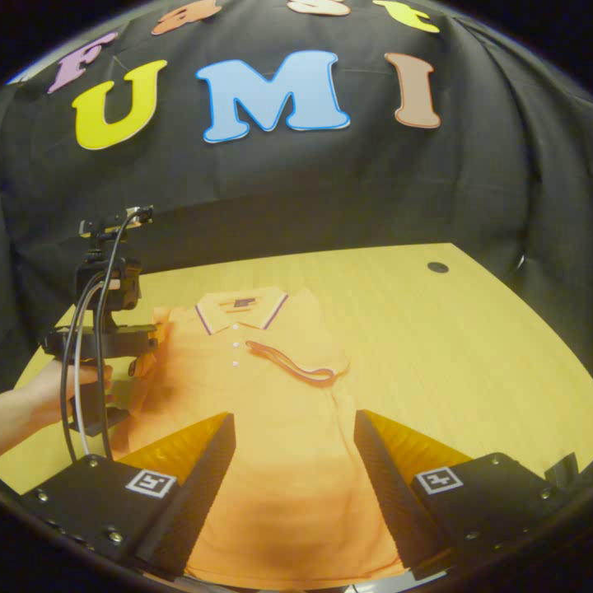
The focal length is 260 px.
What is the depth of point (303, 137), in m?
0.505
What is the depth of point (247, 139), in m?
0.497
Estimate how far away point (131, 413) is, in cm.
27.9
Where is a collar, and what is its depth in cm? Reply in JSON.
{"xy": [261, 301], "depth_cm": 47.7}
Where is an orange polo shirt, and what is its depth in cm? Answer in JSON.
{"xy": [246, 361], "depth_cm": 36.5}
